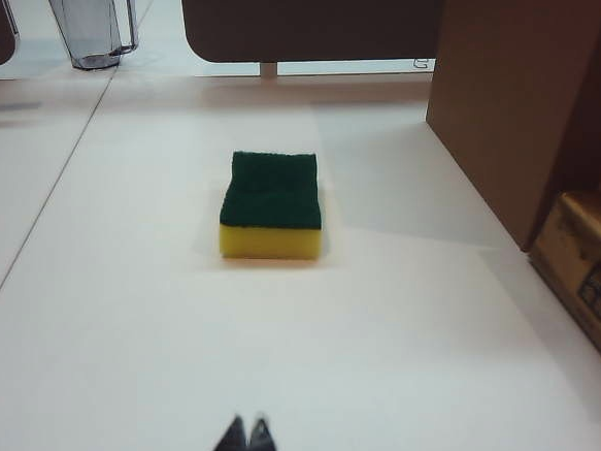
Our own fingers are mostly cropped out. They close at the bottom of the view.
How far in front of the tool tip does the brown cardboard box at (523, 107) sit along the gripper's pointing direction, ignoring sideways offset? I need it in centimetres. 27.1 centimetres
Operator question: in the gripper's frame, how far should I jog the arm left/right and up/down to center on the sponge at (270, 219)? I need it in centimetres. Left: 0.9 centimetres; down: 5.7 centimetres
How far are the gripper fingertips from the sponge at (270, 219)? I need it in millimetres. 231 millimetres
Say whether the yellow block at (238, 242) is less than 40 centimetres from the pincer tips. Yes
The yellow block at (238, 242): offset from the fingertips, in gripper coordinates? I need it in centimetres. Left: 3.1 centimetres; down: 7.3 centimetres; forward: 21.9 centimetres
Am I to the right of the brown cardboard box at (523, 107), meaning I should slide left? No
